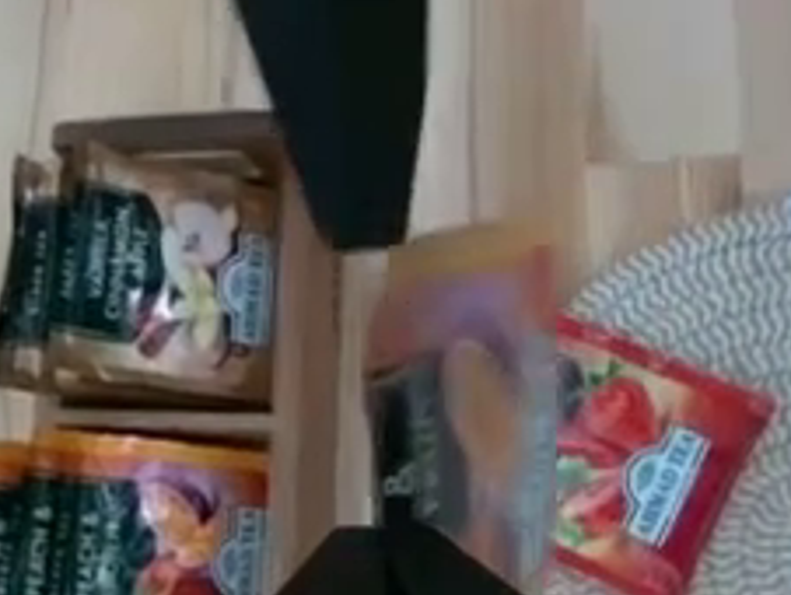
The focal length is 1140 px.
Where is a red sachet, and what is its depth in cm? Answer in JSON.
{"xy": [663, 428], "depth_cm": 31.1}
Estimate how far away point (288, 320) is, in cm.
31.7
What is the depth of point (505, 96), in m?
0.352
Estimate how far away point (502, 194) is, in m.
0.347
